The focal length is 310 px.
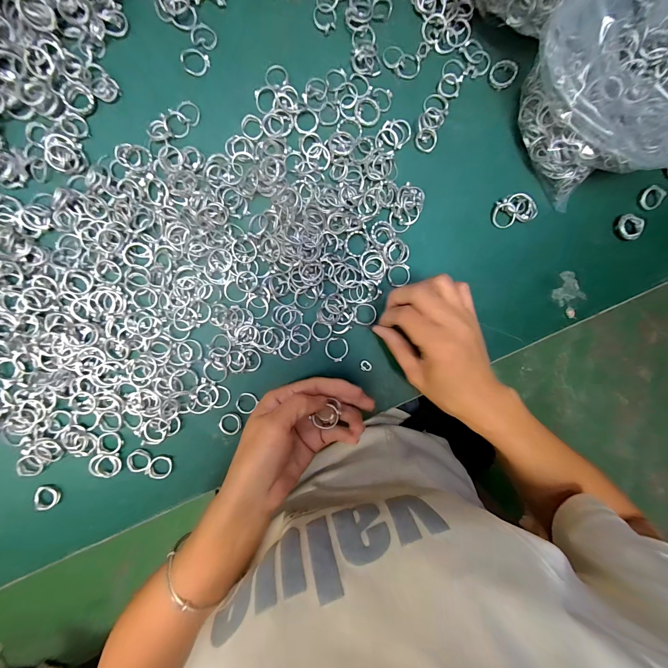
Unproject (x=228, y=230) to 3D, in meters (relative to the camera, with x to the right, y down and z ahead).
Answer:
(-0.096, -0.095, 0.280)

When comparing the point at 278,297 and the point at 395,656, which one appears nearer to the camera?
the point at 395,656

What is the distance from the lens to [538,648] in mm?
143

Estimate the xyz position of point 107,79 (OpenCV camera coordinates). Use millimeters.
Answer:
(-198, -223, 268)

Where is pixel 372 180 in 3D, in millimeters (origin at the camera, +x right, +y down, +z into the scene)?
(35, -142, 284)

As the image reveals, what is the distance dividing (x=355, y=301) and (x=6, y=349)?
31.3 centimetres

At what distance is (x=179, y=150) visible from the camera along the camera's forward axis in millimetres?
271

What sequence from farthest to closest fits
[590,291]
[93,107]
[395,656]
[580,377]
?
1. [580,377]
2. [590,291]
3. [93,107]
4. [395,656]

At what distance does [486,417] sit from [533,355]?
0.917m

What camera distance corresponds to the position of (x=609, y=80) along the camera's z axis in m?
0.230

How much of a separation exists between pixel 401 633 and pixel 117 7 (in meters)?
0.501

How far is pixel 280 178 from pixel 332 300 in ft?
0.387

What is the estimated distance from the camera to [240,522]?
0.752 feet

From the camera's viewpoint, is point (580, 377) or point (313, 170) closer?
point (313, 170)

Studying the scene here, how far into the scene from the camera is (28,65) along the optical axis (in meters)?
0.259

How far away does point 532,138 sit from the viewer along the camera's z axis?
281 millimetres

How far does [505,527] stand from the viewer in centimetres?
19.8

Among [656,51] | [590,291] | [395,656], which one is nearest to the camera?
[395,656]

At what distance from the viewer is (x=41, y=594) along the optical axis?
1.058m

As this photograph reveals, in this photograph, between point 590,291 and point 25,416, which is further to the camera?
point 590,291

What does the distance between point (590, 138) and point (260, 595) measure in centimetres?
42.4

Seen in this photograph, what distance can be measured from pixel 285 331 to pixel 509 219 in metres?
0.242

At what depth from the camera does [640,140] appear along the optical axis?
0.258m
